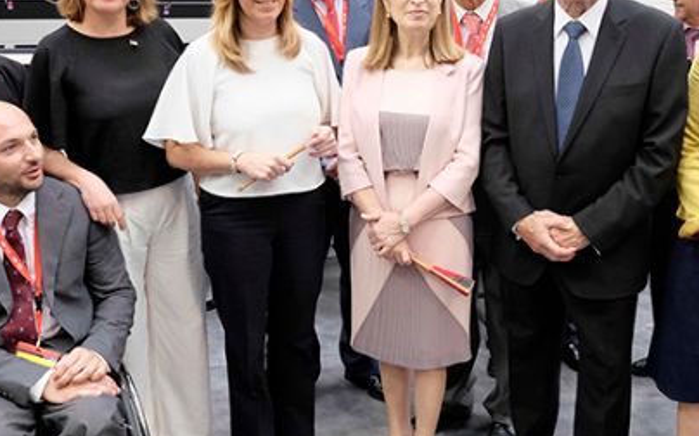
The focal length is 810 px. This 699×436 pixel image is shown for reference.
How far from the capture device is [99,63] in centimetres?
242

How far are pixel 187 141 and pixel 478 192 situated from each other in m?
0.89

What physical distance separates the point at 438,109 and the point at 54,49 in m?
1.13

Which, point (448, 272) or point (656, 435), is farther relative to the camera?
point (656, 435)

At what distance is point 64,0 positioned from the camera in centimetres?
242

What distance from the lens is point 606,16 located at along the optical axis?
2189mm

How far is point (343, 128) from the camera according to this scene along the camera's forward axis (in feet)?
8.14

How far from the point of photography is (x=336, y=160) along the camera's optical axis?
2576mm

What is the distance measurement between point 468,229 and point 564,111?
479mm

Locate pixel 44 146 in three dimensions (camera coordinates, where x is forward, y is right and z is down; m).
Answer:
(2.45, -0.91, -0.22)

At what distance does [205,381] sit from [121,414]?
0.65 metres

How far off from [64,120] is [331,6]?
122cm

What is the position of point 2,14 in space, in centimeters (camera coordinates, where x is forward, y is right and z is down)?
(510, -215, -126)

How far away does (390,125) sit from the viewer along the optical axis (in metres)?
2.39

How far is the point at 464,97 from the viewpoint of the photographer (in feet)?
7.80

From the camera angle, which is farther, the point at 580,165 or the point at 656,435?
the point at 656,435

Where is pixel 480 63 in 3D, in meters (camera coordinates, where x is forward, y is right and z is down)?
(2.41, 0.39, -0.47)

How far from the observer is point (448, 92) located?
236 centimetres

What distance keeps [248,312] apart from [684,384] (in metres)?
1.32

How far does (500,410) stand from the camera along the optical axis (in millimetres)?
3058

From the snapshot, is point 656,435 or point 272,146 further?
point 656,435
